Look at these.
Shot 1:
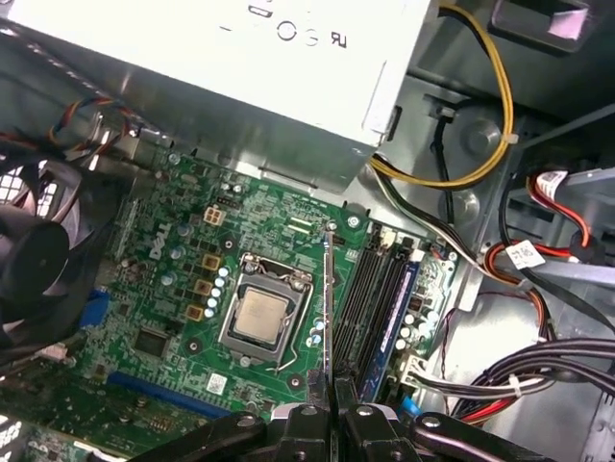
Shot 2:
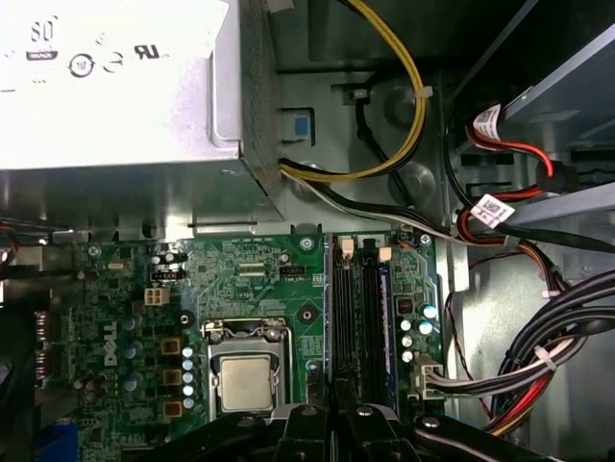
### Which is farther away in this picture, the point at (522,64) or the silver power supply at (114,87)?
the point at (522,64)

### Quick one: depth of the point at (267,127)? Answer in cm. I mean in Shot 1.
about 14.8 centimeters

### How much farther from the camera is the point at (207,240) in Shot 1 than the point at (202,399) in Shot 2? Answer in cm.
3.8 centimeters

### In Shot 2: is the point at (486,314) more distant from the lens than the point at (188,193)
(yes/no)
yes

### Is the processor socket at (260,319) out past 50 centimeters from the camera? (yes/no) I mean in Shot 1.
no

